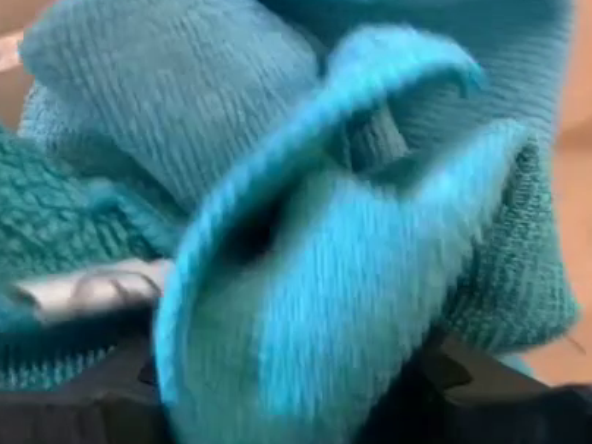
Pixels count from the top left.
Question: How far is the spot at <468, 400> from the spot at <25, 409> (meters)? Tell me briefly.
Answer: Estimated: 0.048 m.

Question: Depth estimate for the spot at <189, 82>, please. (in meters) Tell me briefly.
Answer: Somewhere near 0.084 m.

Question: What distance is the spot at <328, 336> from the camera at (meters)? Tell me briefly.
Answer: The spot at <328, 336> sits about 0.067 m away.

Question: From where this photo was taken, how far away is the spot at <377, 361> (meters)? Tell me briefly.
Answer: Somewhere near 0.069 m.

Question: What's the camera's distance to the spot at <25, 409> (meters)? Tell me briefly.
Answer: Looks like 0.032 m.

Question: How far back from the lens is the spot at <551, 97> (meters)? Tell me briefly.
Answer: Around 0.103 m.

Question: please estimate depth for the spot at <292, 424>
(in meters) Tell me briefly.
Answer: Depth: 0.066 m.

Question: Where along the depth axis is the spot at <468, 400>, counting from the camera (meters)? Tell me briefly.
Answer: The camera is 0.058 m from the spot at <468, 400>.

